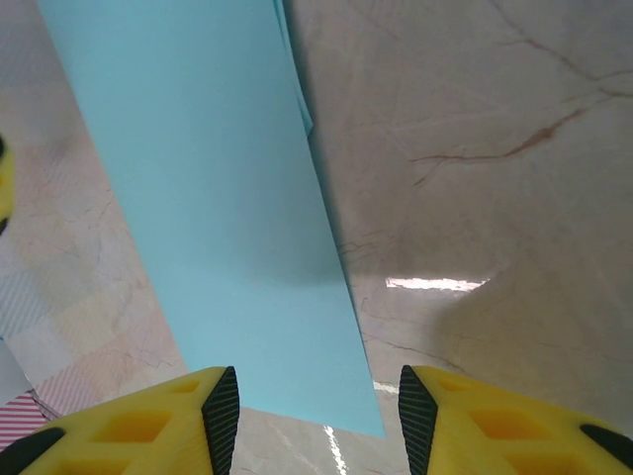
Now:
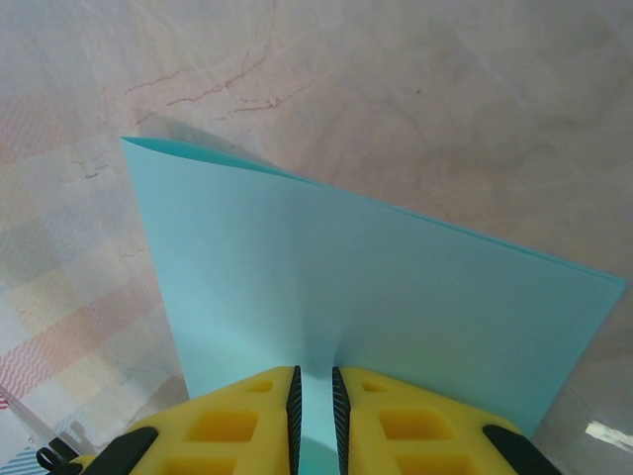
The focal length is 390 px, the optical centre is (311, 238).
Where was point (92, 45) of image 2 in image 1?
out of view
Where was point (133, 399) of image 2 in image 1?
[109, 276]
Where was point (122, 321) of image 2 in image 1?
[77, 149]
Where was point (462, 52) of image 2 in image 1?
out of view
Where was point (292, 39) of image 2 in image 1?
out of view
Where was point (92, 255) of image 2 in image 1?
[43, 74]
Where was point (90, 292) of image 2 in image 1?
[54, 136]
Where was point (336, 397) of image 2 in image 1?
on the gripper
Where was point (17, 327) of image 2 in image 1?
[31, 276]
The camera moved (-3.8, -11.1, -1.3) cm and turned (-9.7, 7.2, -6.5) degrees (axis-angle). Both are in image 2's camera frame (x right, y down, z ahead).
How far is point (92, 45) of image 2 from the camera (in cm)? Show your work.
Same point in image 1: out of view, so can't triangulate
Depth by eye ≈ 8.6 cm
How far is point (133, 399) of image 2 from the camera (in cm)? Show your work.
Same point in image 1: (109, 276)
Lens distortion: small
With the camera's turn undone = (109, 276) rotated by (9.7, -7.2, 6.5) degrees = (42, 182)
Disparity in y = 182 - 399 = -217 px
Pixels from centre = 182 - 238 = -56 px
Depth = (focal length × move down - pixels from centre × move ahead) / disparity = (390 × (-11.1) - (-56) × (-1.3)) / (-217) = (-4329 - 72.8) / (-217) = -4401.8 / (-217) = 20.3 cm
